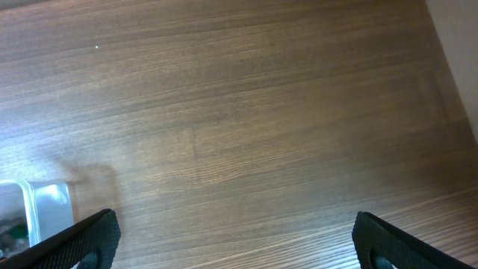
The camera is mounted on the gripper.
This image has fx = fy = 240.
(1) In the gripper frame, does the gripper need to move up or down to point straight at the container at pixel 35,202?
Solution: Shift down.
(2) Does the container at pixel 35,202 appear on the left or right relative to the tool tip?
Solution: I'd say left.
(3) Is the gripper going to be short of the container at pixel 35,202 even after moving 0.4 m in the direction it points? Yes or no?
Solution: no
